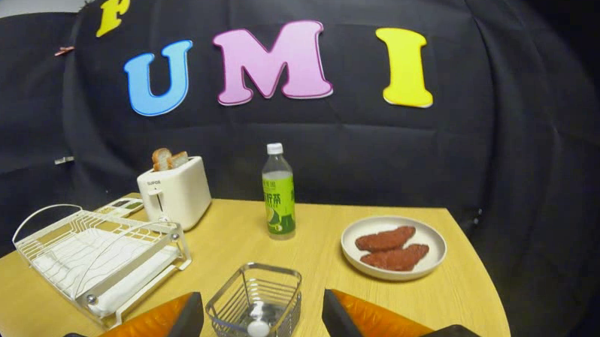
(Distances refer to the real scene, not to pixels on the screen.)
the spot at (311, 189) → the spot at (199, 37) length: 27 inches
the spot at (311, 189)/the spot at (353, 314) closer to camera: the spot at (353, 314)
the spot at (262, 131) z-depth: 28 inches
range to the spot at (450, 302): 10 inches
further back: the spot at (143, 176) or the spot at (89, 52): the spot at (89, 52)
